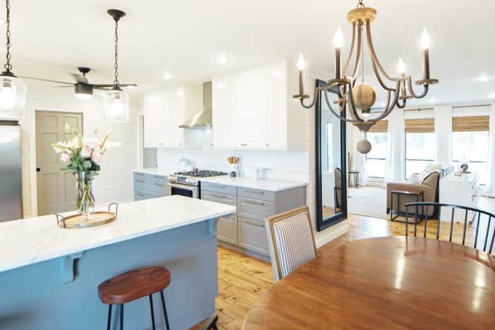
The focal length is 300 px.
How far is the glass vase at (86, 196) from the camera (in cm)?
194.4
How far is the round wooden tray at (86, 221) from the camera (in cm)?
191.6
